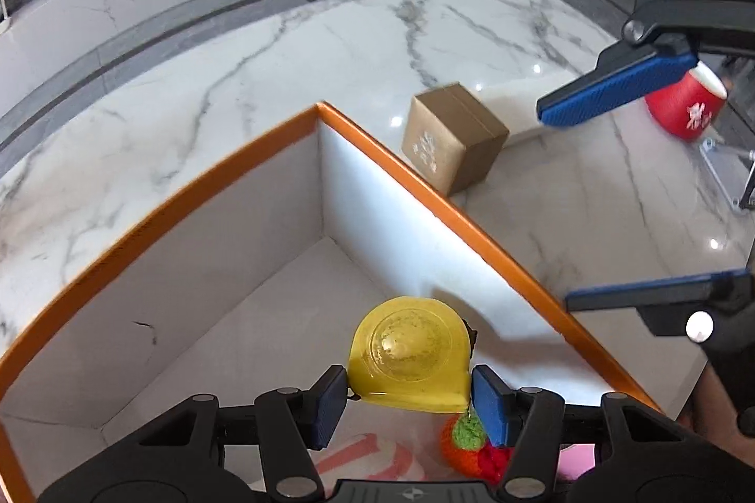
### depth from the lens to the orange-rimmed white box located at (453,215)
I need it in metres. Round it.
about 0.14 metres

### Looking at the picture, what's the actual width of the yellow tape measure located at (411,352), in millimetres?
about 47 millimetres

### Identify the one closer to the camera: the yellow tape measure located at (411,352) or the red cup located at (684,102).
the yellow tape measure

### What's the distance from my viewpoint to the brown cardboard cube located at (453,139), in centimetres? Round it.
about 24 centimetres

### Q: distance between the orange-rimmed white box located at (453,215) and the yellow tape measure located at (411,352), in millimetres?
about 55 millimetres

